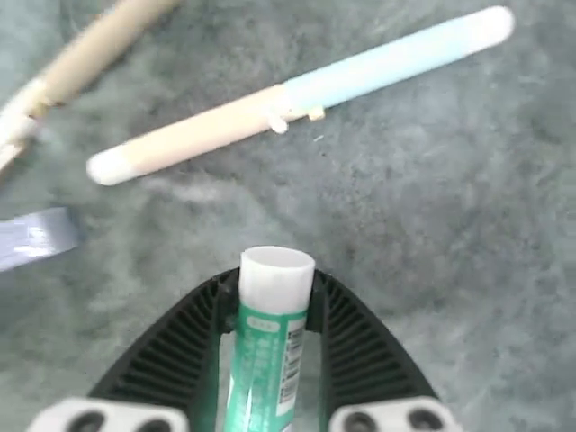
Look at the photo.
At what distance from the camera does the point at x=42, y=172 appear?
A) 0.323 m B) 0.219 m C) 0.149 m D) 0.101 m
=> C)
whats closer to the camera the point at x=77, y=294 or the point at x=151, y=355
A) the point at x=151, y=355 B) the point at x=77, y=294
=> A)
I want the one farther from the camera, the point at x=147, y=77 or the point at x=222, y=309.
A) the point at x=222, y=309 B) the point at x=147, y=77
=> B)
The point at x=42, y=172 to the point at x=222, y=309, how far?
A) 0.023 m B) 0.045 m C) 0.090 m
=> C)
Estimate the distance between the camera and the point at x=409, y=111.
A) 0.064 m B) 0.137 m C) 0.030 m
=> B)
